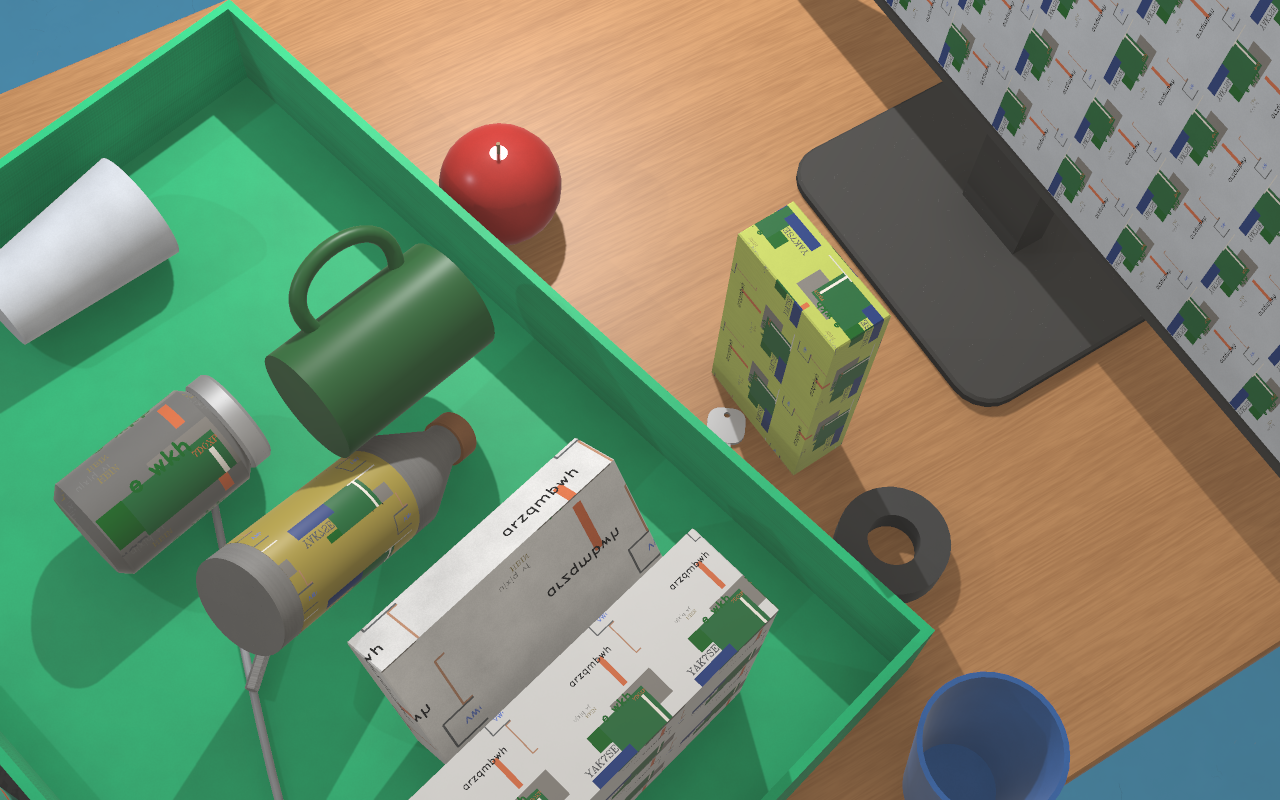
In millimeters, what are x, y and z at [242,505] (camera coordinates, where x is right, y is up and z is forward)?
(-240, -64, 977)

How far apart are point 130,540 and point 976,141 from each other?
610mm

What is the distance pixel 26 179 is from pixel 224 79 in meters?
0.15

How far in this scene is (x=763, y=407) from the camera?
3.235ft

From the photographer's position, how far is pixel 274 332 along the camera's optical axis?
3.373 feet

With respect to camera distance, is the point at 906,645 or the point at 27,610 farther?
the point at 27,610

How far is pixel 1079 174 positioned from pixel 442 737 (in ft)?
1.59

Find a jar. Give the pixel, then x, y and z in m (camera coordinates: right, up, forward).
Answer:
(162,474), at (-0.268, -0.042, 0.909)

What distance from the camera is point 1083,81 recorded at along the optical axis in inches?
35.25

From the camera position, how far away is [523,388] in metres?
1.02

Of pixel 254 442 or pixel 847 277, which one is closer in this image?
pixel 847 277

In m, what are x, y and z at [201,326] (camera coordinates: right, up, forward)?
(-0.278, 0.047, 1.028)

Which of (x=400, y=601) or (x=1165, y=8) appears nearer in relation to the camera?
(x=1165, y=8)

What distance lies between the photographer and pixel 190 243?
3.456ft

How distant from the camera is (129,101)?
3.399ft

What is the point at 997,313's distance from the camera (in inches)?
41.35

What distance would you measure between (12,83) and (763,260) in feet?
5.39

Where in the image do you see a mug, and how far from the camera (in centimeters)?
[376,340], 89.3 centimeters

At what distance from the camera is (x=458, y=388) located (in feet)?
3.34
